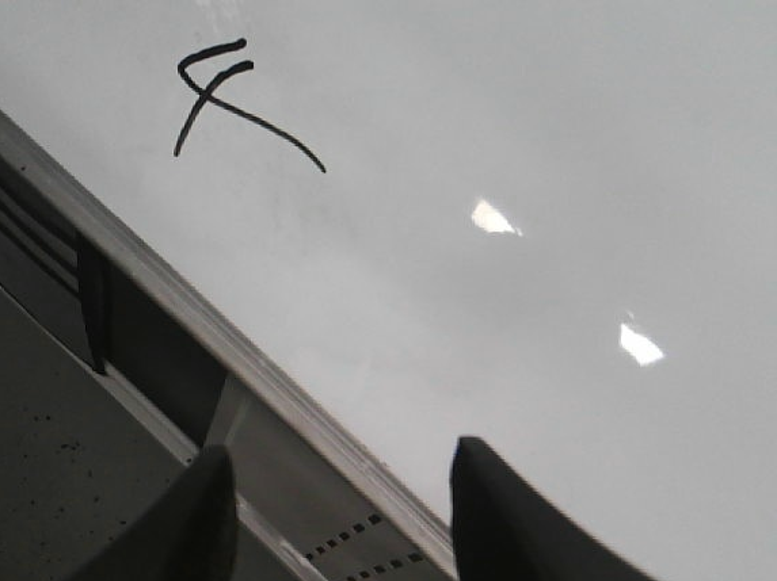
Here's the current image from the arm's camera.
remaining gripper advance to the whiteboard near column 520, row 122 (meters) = 0.191
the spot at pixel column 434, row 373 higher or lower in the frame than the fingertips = higher
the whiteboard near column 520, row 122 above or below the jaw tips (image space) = above
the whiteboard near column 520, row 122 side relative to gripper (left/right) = right
